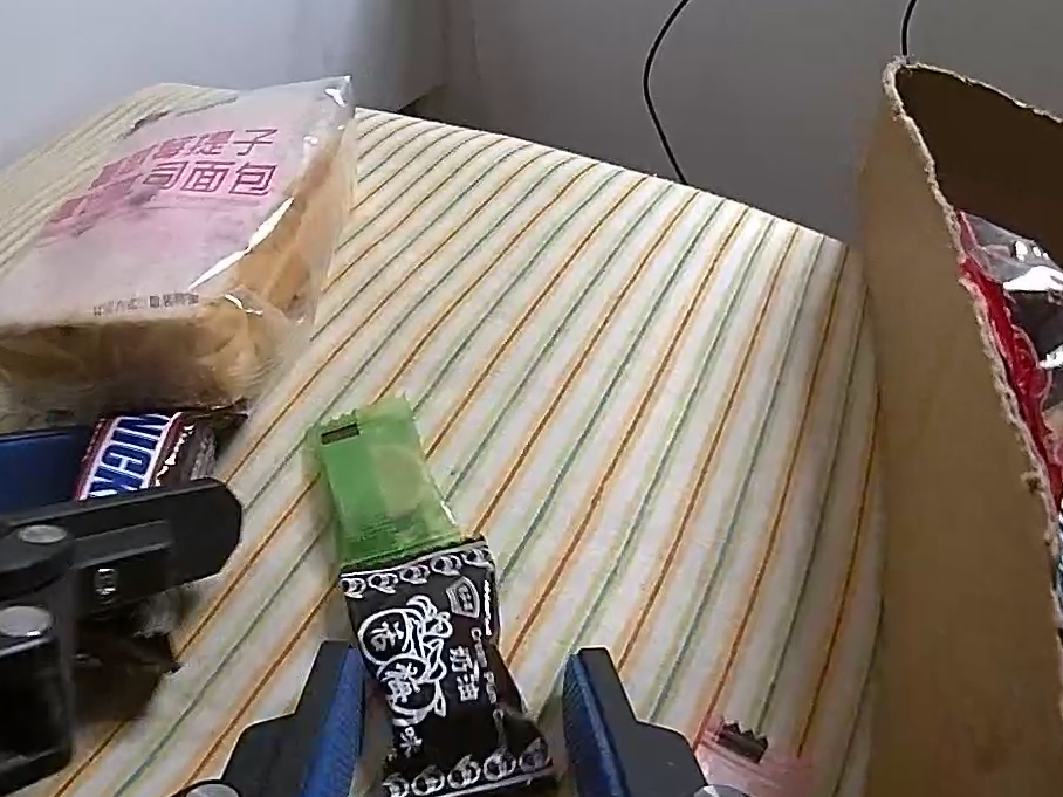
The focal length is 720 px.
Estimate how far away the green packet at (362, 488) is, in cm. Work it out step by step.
Physical span ~ 2.2 cm
Edge pixels: (328, 498), (427, 470)
Span in pixels = sqrt((427 - 328)**2 + (498 - 470)**2) = 103 px
Depth = focal length * physical span / span in pixels = 720 * 2.2 / 103 = 15.4 cm
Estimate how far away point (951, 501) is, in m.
0.10
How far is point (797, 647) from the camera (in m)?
0.13
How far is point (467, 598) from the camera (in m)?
0.13
